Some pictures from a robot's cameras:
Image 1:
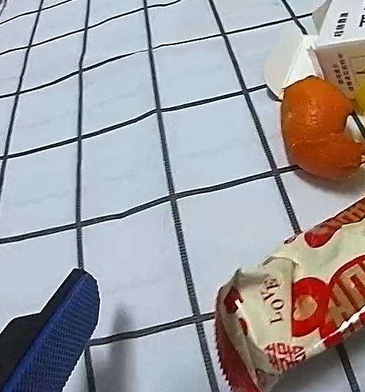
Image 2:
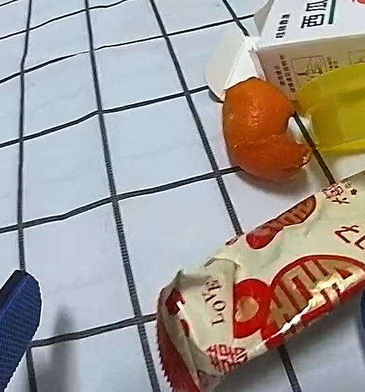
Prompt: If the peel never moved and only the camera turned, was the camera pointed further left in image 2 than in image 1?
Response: no

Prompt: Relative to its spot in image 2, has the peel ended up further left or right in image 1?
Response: right

